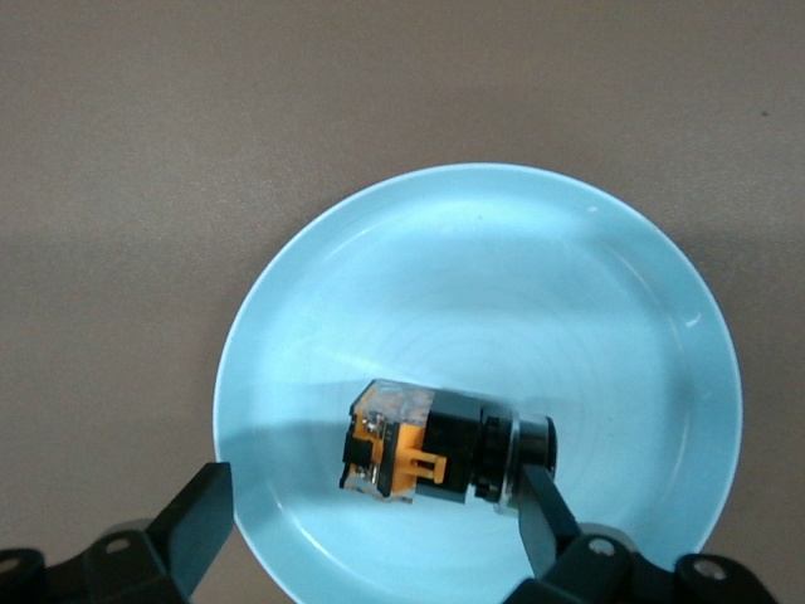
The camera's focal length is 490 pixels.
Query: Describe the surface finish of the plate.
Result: The plate is smooth and glossy, with faint circular rings and a few bright reflections.
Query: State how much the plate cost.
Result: Can't tell its price from a photo.
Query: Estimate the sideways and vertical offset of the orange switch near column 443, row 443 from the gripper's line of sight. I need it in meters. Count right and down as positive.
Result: (+0.022, -0.019)
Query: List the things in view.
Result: A light blue plate, a black and orange electrical part with a clear cover, two black gripper fingers and a brownish-grey surface are in view.
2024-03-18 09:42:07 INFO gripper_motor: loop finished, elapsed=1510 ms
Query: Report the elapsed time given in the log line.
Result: 1510 ms
